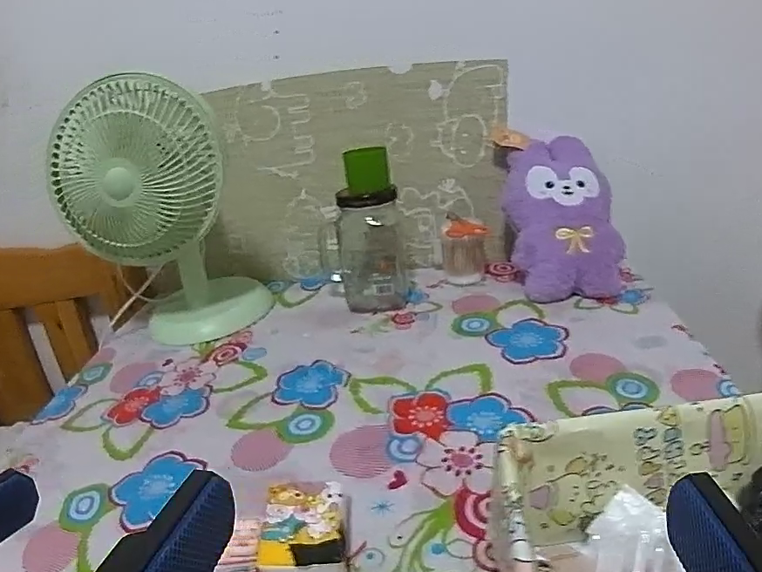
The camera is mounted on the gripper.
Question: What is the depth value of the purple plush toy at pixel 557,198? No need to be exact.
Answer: The camera is 62 cm from the purple plush toy at pixel 557,198.

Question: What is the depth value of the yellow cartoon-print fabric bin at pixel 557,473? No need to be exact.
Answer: The camera is 27 cm from the yellow cartoon-print fabric bin at pixel 557,473.

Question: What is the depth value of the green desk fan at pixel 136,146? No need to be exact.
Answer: The camera is 45 cm from the green desk fan at pixel 136,146.

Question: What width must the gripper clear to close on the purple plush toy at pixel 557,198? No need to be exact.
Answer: About 12 cm.

